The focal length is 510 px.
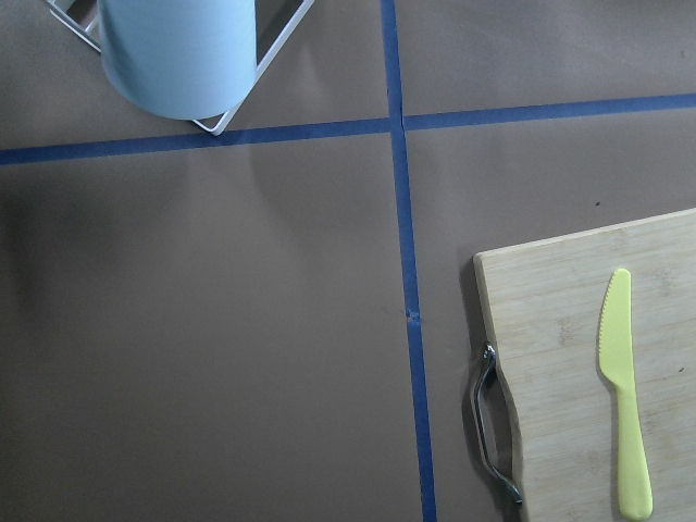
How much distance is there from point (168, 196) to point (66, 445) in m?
0.183

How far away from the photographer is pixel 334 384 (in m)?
0.351

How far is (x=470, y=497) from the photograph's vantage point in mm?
357

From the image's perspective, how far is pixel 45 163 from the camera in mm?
339

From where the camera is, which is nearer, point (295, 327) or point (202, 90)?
point (202, 90)

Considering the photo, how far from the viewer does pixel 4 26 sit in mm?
336

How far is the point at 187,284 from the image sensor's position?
0.345 metres

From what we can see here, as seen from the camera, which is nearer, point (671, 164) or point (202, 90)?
point (202, 90)

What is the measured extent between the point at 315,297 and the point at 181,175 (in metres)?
0.123

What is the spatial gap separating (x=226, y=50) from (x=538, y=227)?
237 millimetres

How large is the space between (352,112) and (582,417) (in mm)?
261

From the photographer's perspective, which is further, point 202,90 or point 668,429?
point 668,429

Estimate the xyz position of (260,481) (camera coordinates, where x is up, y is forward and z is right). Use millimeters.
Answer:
(-151, 350, -61)

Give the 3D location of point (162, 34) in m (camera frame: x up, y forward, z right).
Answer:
(0.095, 0.209, -0.077)

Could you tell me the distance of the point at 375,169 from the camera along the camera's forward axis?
1.143 ft

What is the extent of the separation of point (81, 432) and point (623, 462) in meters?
0.372

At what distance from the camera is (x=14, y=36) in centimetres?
33.7

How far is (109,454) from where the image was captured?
344 millimetres

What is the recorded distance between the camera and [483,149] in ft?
1.152

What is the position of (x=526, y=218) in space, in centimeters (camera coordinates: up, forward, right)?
(3.2, 35.3, 12.4)

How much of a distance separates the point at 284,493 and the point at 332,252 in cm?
17.0
